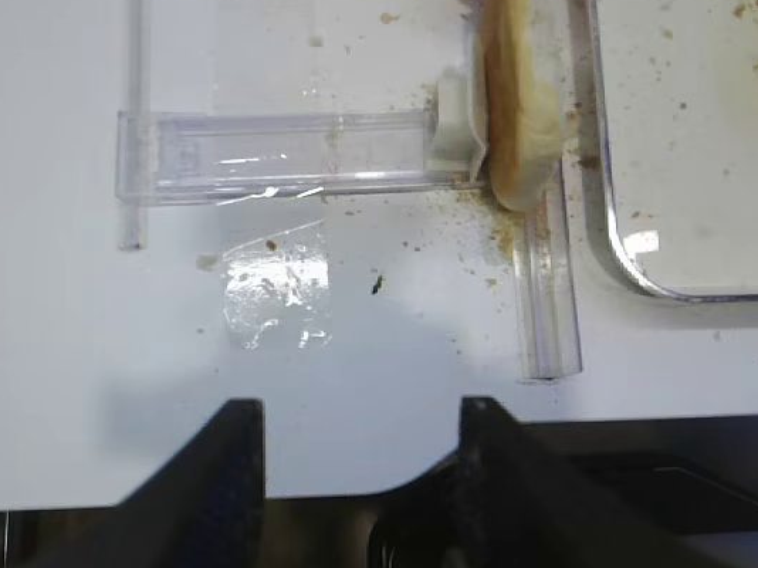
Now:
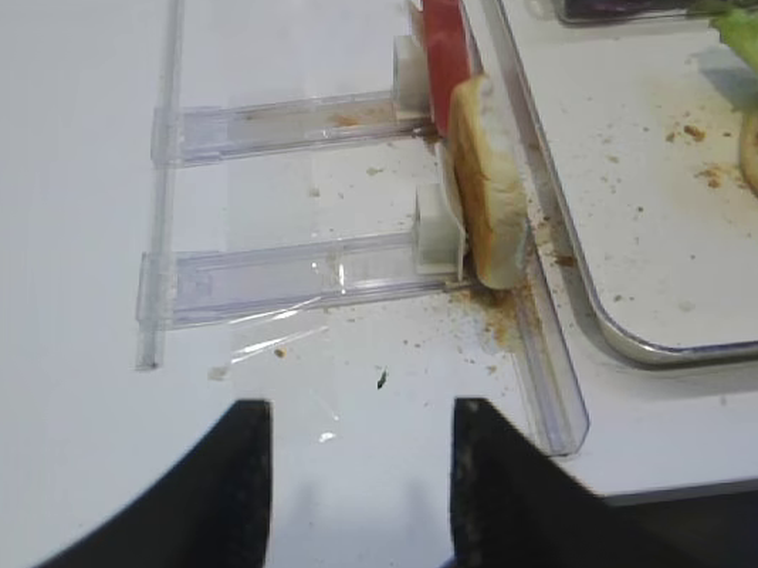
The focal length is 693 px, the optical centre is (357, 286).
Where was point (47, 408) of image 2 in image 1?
[27, 285]
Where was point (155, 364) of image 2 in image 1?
[139, 245]
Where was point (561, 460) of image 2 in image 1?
[546, 384]
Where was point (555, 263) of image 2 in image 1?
[577, 163]
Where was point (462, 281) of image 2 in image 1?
[473, 182]
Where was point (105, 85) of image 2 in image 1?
out of view
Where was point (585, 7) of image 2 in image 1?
out of view
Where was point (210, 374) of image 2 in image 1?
[199, 262]
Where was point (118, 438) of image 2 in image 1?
[104, 325]
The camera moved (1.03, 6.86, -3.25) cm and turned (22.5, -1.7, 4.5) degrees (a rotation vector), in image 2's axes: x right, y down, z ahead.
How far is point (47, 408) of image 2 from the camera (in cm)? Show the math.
In image 1: (27, 285)
Lens distortion: small
With the camera's turn undone = (27, 285) rotated by (-22.5, 1.7, -4.5) degrees = (36, 598)
Shift in y = 598 - 408 = 190 px
Pixels from centre = 598 - 286 = 312 px
Depth = (focal length × move down - pixels from centre × move ahead) / shift = (693 × 6.86 - 312 × (-3.25)) / 190 = (4753.98 - (-1014)) / 190 = 5767.98 / 190 = 30.4 cm
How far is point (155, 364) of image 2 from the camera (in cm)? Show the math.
In image 1: (139, 245)
Lens distortion: small
With the camera's turn undone = (139, 245) rotated by (-22.5, 1.7, -4.5) degrees = (158, 543)
Shift in y = 543 - 364 = 179 px
Pixels from centre = 543 - 286 = 257 px
Depth = (focal length × move down - pixels from centre × move ahead) / shift = (693 × 6.86 - 257 × (-3.25)) / 179 = (4753.98 - (-835.25)) / 179 = 5589.23 / 179 = 31.2 cm
